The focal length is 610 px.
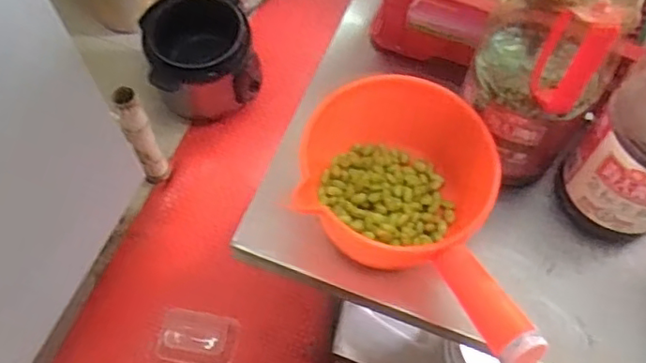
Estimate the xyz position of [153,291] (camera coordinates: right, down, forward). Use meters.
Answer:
(-0.388, 0.252, 1.385)

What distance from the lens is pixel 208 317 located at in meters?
1.291

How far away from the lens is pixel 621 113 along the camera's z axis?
58.7cm

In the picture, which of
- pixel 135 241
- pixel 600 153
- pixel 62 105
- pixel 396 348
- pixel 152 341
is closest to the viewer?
pixel 600 153

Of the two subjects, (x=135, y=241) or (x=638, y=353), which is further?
(x=135, y=241)

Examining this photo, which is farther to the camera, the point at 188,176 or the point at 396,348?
the point at 188,176

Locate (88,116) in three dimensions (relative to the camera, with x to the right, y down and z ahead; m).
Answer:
(-0.382, -0.104, 1.010)

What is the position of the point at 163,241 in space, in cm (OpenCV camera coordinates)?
(-37.7, 14.4, 144.1)

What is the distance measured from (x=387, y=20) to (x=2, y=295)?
2.380 ft

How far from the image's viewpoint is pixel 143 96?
1.455 m

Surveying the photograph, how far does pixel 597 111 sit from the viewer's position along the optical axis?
0.546 m

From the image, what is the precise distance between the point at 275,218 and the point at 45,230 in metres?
0.571

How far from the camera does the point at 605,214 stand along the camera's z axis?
1.847 feet

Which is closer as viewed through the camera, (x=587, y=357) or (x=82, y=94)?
(x=587, y=357)

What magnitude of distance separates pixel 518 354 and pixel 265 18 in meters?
1.468

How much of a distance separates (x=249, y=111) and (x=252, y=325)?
52.5cm

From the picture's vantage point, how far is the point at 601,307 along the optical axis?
1.837ft

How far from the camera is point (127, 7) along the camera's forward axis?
5.184 feet

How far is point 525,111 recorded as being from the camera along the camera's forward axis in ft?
1.668

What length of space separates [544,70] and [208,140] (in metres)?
1.118

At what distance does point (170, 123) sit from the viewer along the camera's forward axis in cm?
151.1

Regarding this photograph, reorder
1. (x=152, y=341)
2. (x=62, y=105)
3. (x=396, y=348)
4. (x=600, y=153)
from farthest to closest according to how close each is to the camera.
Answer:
(x=152, y=341) > (x=396, y=348) > (x=62, y=105) > (x=600, y=153)

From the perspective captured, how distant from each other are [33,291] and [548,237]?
2.735 ft
